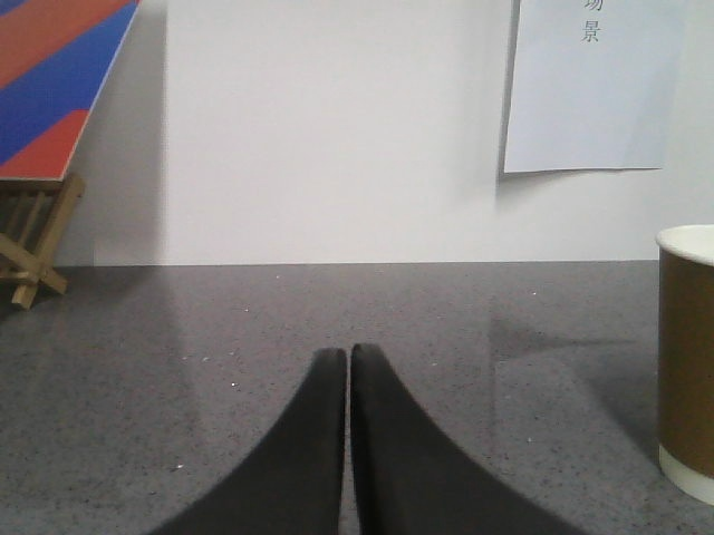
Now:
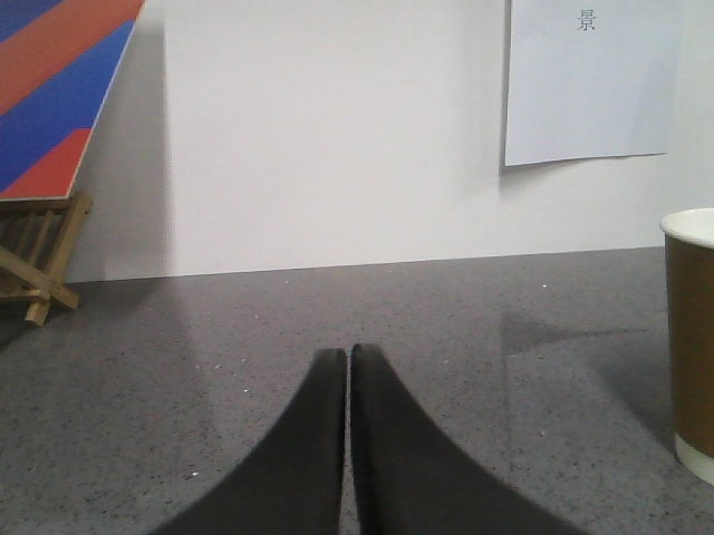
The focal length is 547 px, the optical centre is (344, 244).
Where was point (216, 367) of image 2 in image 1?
[205, 359]
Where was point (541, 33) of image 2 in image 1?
[544, 42]
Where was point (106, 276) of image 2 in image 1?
[96, 262]
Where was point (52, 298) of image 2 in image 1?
[41, 281]
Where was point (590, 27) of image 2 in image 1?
[594, 38]
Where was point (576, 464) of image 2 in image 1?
[560, 471]
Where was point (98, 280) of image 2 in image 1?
[87, 265]
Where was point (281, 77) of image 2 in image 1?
[283, 71]
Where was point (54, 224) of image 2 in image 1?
[45, 206]
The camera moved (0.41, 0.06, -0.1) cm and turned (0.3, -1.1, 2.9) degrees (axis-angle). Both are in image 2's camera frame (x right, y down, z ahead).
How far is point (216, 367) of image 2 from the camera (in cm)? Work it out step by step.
Same point in image 1: (205, 359)
Lens distortion: small
Corrected for the turn = (205, 359) rotated by (-0.3, 1.1, -2.9) degrees = (222, 368)
Parallax in x = 222 − 216 = 6 px, too small to triangulate
Depth by eye ≈ 45.4 cm
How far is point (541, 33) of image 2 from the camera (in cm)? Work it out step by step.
Same point in image 1: (544, 42)
Lens distortion: small
Corrected for the turn = (544, 42) rotated by (-0.3, 1.1, -2.9) degrees = (545, 34)
Parallax in x = 545 − 541 = 4 px, too small to triangulate
Depth by eye ≈ 64.3 cm
